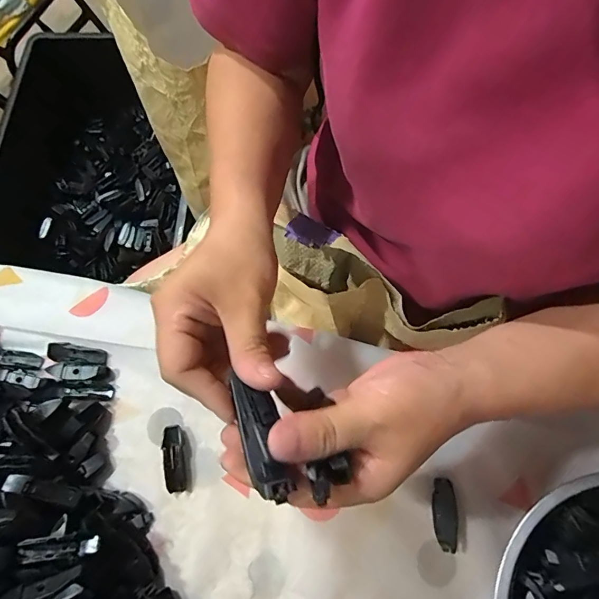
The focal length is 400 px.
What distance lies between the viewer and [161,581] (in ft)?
1.045

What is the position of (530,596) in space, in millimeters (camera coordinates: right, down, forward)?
(160, 206, 278)

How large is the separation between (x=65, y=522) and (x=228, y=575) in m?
0.132

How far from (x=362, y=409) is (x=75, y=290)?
1.082 ft

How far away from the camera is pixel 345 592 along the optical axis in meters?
0.307

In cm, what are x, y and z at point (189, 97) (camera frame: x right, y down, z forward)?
(-11.3, -20.6, 41.0)

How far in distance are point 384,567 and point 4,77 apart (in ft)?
4.970

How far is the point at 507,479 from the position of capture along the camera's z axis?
32.2 cm

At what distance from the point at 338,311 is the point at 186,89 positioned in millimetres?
268

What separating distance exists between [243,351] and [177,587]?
0.795 ft

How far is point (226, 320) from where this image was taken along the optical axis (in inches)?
8.21

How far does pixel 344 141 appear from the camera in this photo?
0.260m

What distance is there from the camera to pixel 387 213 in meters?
0.289

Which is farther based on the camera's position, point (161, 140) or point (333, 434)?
point (161, 140)

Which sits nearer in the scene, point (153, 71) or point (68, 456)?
point (68, 456)

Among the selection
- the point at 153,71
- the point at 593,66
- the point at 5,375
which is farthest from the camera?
the point at 153,71

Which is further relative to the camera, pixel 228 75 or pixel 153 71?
pixel 153 71

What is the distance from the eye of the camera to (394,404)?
0.621ft

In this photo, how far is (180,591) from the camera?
31.7 centimetres

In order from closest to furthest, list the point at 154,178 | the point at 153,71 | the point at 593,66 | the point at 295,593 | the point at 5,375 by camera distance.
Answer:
the point at 593,66 → the point at 295,593 → the point at 5,375 → the point at 153,71 → the point at 154,178

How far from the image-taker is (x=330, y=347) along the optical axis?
0.367 metres

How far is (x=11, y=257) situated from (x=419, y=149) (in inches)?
34.38

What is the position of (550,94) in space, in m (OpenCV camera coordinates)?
(0.110, -0.090, 0.176)
